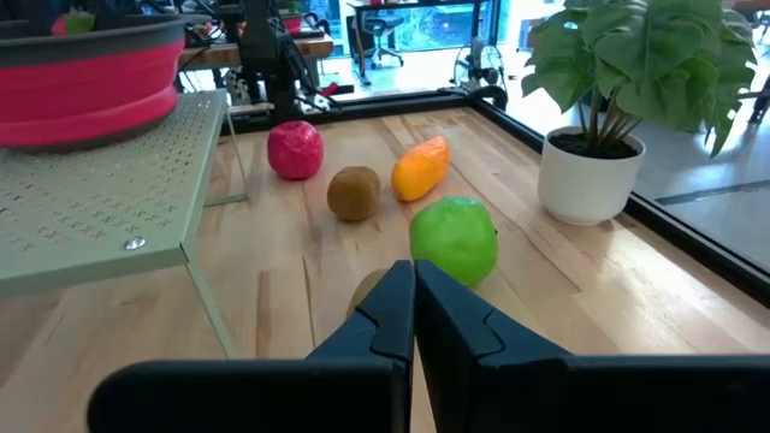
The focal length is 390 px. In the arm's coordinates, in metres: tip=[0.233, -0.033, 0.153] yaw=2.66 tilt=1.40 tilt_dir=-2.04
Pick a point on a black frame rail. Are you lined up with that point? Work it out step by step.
Black frame rail: pixel (673, 221)
Spot straight below the gripper: below the image
Error right in the image ~ 0.269 m
Error up in the image ~ 0.248 m
Image right, in the arm's axes = (cos(yaw), sin(yaw)) = (cos(2.66), sin(2.66)) = (-0.886, 0.463)
Image up, in the arm's axes = (-sin(yaw), cos(yaw)) = (-0.463, -0.886)
Move = error right * image right + error up * image up = 0.269 * (-0.886, 0.463) + 0.248 * (-0.463, -0.886) = (-0.353, -0.095) m
Target = tip + move = (0.233, -0.033) + (-0.353, -0.095) = (-0.120, -0.128) m
Length of the move = sqrt((-0.353)**2 + (-0.095)**2) = 0.366 m
Lined up (within 0.02 m)? 0.366 >= 0.02, so no
